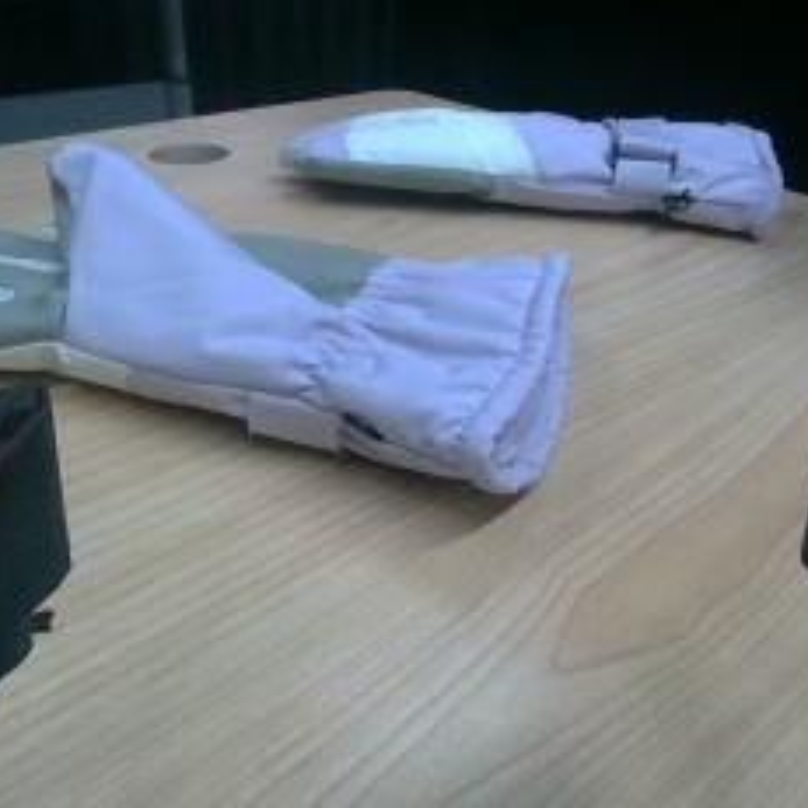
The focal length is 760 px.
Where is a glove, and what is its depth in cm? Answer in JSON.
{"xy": [687, 169], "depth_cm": 36.6}
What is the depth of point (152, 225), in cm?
24.7
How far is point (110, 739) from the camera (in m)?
0.14
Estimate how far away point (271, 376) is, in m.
0.20
